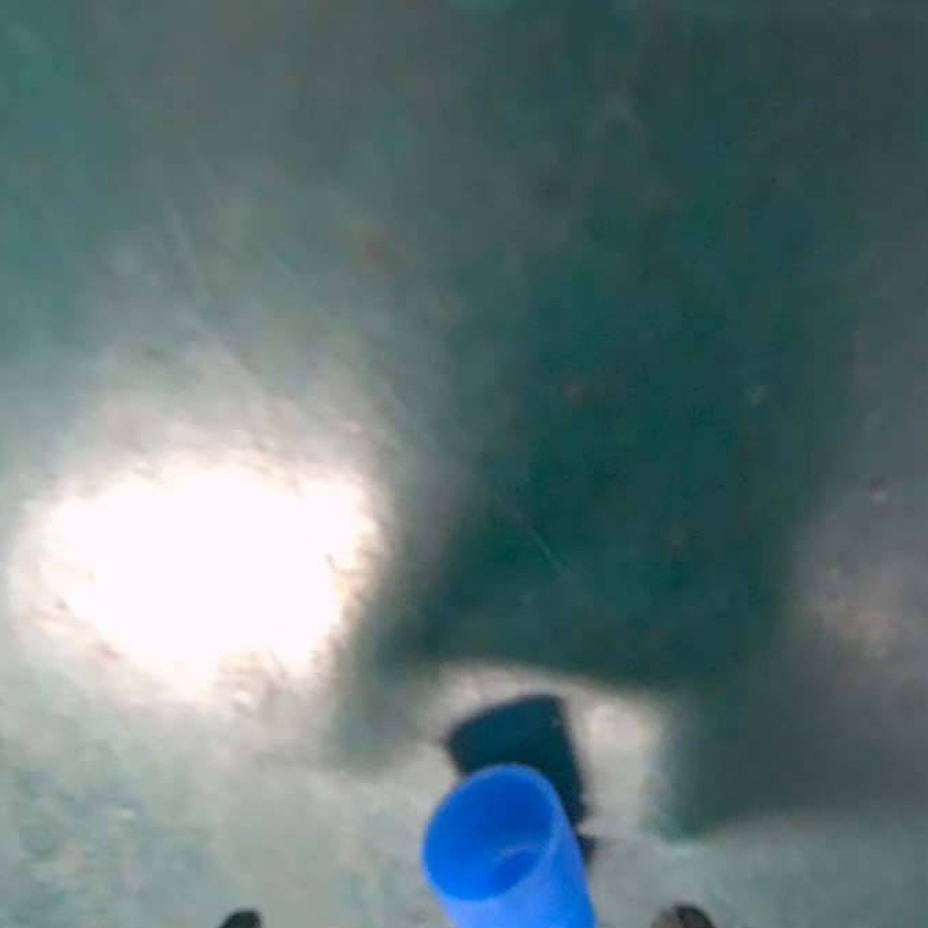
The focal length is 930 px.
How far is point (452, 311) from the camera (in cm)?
8.6
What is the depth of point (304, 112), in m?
0.082
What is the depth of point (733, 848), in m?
0.104
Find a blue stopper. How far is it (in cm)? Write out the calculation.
Position in the image: (504, 856)
Endpoints: (450, 916), (580, 851)
Apparent size = √((580 − 450)² + (916 − 851)²) = 145 px
Real size ≈ 1.5 cm
Depth = focal length × real size / apparent size = 930 × 1.5 / 145 = 9.6 cm
